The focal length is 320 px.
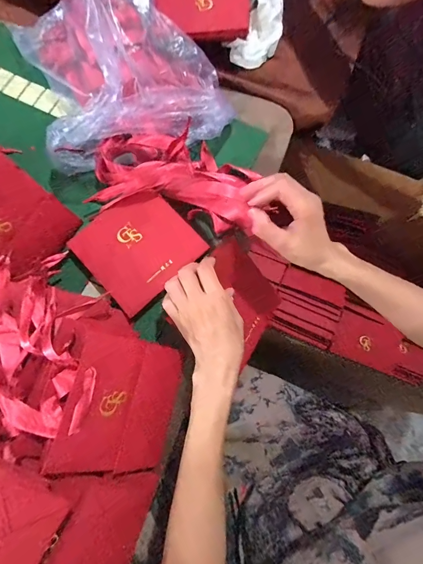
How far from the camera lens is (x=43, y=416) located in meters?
0.307

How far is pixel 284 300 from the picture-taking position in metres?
0.685

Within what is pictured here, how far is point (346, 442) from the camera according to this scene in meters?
0.473

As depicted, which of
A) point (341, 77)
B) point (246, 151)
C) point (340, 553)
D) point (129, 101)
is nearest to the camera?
point (340, 553)

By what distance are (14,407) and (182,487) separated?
0.181 m

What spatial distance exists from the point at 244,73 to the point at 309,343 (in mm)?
523

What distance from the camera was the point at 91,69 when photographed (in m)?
0.480

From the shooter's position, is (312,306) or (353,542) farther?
(312,306)

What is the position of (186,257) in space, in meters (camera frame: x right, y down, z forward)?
(-0.034, -0.033, 0.424)

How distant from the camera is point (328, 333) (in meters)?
0.672

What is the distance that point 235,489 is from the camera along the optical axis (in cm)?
50.2

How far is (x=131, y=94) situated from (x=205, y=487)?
47.2 centimetres

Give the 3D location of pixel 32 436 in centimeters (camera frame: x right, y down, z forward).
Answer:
(-17.4, 15.1, 31.0)

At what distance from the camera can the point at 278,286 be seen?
683 mm

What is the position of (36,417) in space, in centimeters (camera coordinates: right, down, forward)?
(-16.8, 13.0, 30.6)

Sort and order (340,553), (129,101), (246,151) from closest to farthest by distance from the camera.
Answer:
(340,553) < (129,101) < (246,151)

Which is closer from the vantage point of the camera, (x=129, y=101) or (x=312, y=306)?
(x=129, y=101)

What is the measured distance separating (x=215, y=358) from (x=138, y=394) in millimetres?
102

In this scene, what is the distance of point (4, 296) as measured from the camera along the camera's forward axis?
36.8 centimetres

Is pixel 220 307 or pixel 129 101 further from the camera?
pixel 129 101

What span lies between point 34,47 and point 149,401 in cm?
53.7

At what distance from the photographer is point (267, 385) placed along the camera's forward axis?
54.2 cm

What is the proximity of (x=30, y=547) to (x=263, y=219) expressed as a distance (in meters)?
0.407
